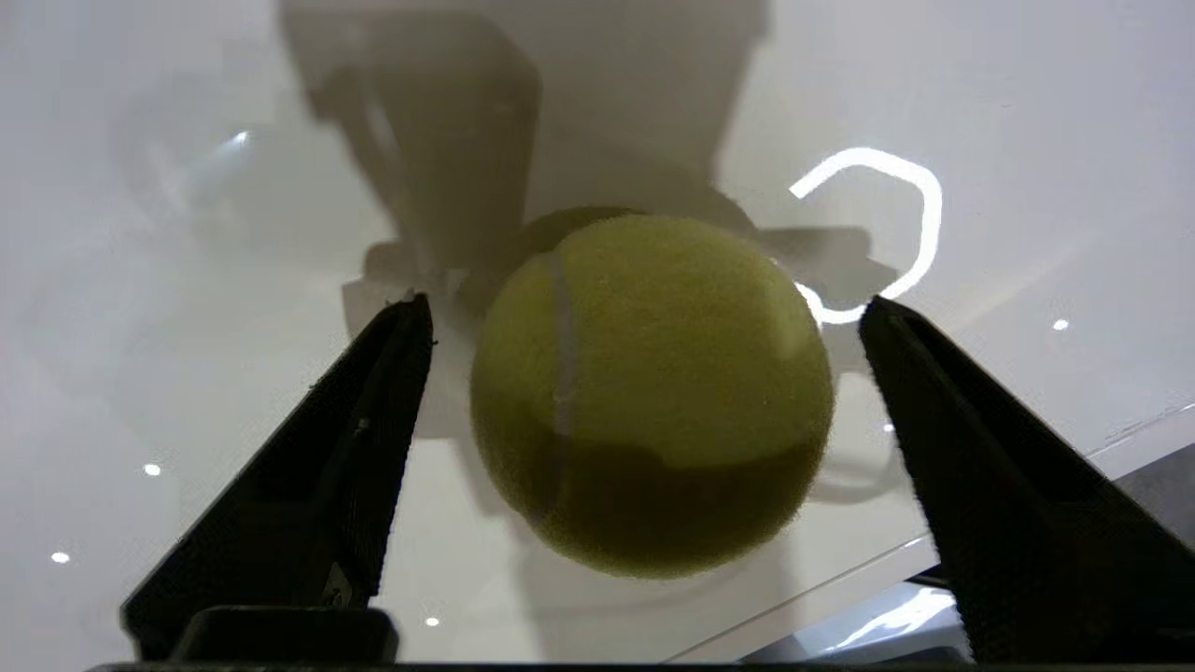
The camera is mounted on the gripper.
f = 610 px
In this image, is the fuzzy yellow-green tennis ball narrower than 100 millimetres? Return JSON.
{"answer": true}

